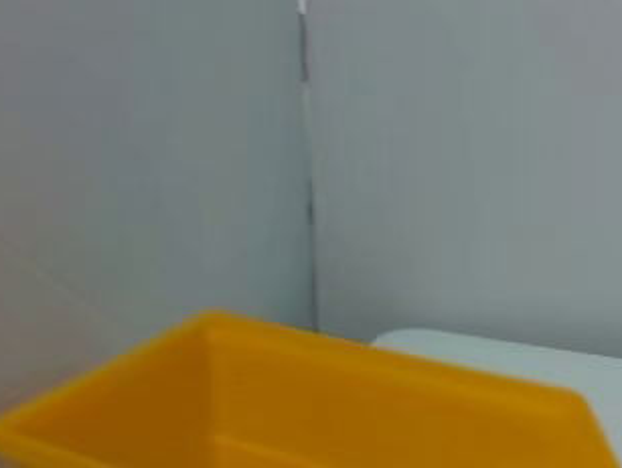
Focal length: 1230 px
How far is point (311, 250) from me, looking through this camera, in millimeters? About 877 millimeters.
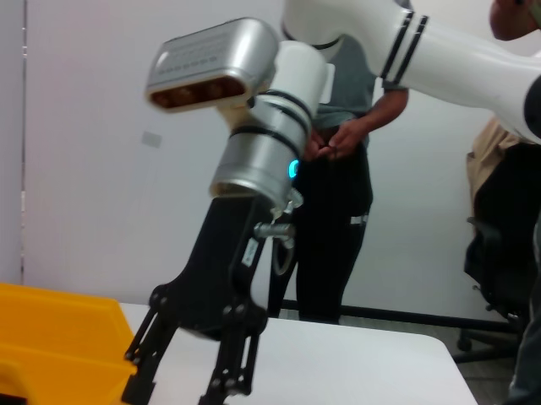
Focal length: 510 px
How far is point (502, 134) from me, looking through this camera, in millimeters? About 2409 millimeters.
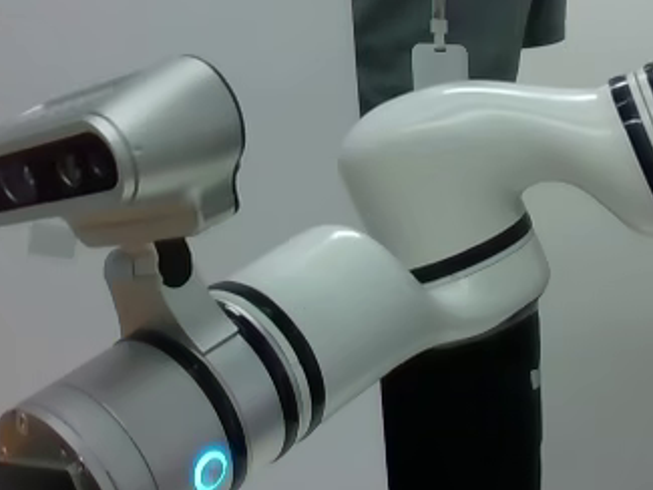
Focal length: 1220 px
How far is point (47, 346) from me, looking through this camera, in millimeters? About 772 millimeters.
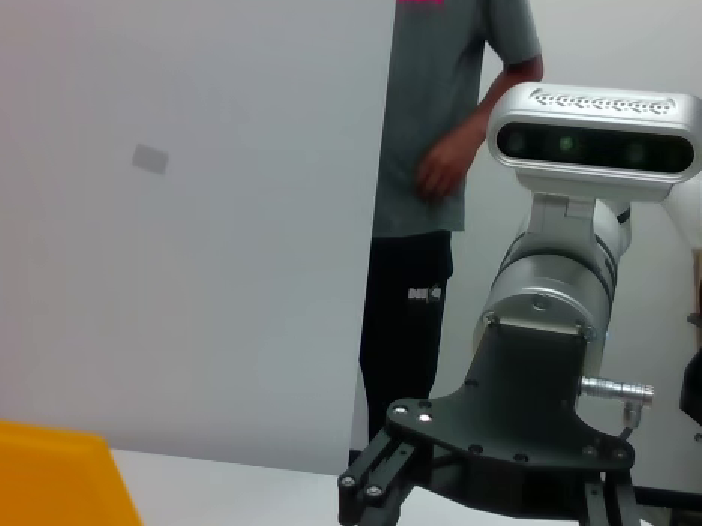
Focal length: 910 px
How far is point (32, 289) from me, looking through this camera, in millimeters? About 822 millimeters.
